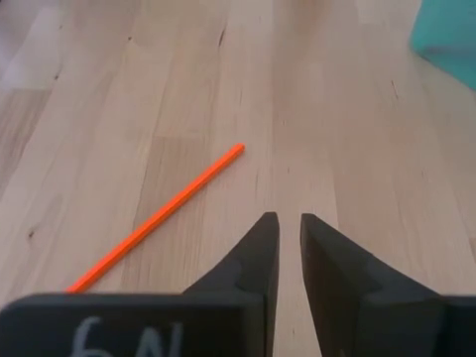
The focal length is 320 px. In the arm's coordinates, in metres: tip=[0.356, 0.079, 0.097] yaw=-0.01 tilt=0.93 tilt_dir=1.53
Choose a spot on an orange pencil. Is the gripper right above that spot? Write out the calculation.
Orange pencil: at (109, 261)
Where the gripper would land: (274, 301)
Error right in the picture ≈ -0.104 m
Error up in the picture ≈ 0.021 m
Picture right, in the arm's axes = (cos(yaw), sin(yaw)) = (cos(-0.01), sin(-0.01)) = (1.000, -0.010)
Picture up, in the arm's axes = (-sin(yaw), cos(yaw)) = (0.010, 1.000)
Move = error right * picture right + error up * picture up = -0.104 * (1.000, -0.010) + 0.021 * (0.010, 1.000) = (-0.104, 0.022) m
New position = tip + move = (0.356, 0.079) + (-0.104, 0.022) = (0.252, 0.101) m
Length of the move = sqrt((-0.104)^2 + 0.022^2) = 0.106 m
Lined up (within 0.02 m)? 0.106 >= 0.02, so no
